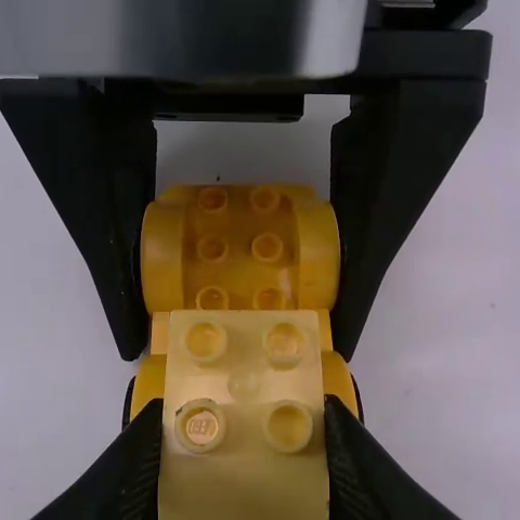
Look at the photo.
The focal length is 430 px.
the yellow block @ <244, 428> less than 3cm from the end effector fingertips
yes
